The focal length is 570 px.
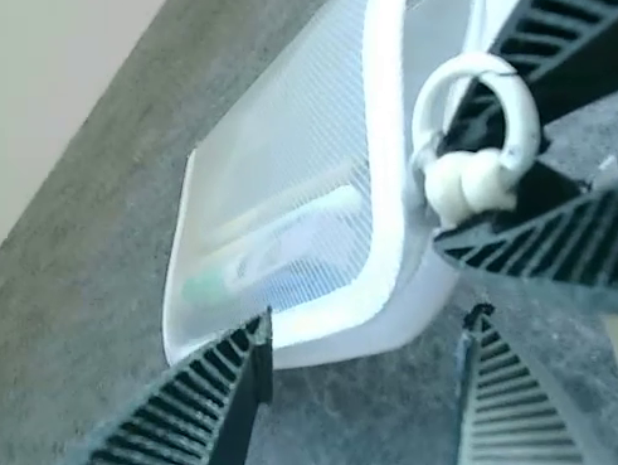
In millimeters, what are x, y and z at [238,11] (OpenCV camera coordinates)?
(-49, -153, 397)

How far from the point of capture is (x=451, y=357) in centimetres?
22.1

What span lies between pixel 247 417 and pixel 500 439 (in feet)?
0.156

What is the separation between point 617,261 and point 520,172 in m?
0.027

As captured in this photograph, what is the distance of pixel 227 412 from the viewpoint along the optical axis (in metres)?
0.098

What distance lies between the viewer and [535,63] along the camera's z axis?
3.68 inches

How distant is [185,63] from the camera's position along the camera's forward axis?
41.0 centimetres

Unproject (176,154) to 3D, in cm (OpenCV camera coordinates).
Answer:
(-8.7, -5.1, 37.2)

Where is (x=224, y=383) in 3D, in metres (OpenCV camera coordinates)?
(-0.016, 0.028, 0.104)

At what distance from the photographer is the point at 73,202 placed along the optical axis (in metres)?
0.420

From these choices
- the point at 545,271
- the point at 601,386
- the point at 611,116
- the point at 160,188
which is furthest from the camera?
the point at 160,188

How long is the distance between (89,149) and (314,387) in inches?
11.28

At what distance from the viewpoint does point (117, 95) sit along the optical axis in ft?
1.463

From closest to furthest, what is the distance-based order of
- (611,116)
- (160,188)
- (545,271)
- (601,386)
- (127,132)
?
(545,271) < (601,386) < (611,116) < (160,188) < (127,132)

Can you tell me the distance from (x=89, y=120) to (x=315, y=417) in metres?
0.324

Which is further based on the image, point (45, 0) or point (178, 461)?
point (45, 0)

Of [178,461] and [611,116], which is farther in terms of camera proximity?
[611,116]

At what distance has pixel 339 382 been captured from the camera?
0.243 m

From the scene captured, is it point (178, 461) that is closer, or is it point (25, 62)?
point (178, 461)

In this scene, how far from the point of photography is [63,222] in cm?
41.7

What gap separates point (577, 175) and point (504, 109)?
142mm

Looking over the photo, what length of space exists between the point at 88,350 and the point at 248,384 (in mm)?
266

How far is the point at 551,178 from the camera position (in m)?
0.104
